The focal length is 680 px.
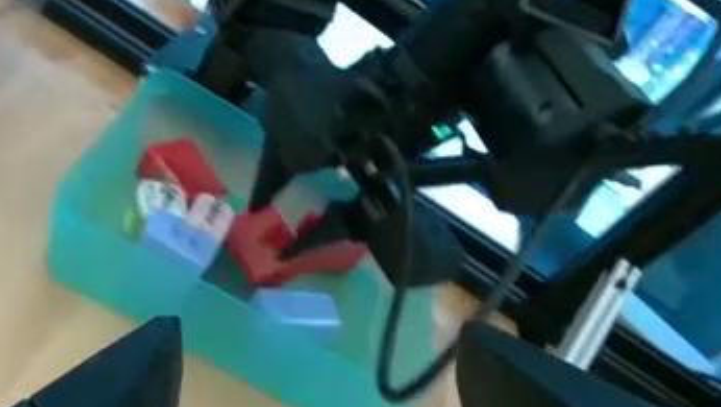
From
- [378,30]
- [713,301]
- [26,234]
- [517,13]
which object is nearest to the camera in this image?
[517,13]

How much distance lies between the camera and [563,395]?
0.08m

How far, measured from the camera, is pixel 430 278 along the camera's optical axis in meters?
0.38

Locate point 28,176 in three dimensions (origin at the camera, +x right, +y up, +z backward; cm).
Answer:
(-23.1, 1.9, -44.1)

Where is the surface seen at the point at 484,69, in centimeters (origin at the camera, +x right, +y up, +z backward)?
(5.9, 6.5, -34.8)

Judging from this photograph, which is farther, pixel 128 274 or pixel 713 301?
pixel 713 301

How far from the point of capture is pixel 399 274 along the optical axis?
0.37 meters

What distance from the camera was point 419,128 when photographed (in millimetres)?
383

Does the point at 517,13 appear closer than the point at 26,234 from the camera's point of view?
Yes

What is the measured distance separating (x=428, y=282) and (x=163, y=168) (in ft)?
0.72

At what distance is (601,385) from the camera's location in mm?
85

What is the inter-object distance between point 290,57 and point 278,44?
13mm

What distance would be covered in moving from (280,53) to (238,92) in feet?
0.50

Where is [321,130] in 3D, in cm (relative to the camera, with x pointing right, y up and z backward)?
(-2.2, 3.8, -35.6)

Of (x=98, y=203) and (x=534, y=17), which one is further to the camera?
(x=98, y=203)

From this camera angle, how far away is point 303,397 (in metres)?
0.43

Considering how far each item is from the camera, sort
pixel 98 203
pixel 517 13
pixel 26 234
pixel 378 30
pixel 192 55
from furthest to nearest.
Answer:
pixel 378 30
pixel 192 55
pixel 98 203
pixel 26 234
pixel 517 13

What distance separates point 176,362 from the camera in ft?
0.32

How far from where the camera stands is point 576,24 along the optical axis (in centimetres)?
34.4

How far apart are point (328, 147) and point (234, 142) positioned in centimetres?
21.3

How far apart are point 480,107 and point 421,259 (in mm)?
86

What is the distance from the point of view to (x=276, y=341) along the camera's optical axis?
401 mm

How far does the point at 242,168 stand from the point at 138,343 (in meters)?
0.48
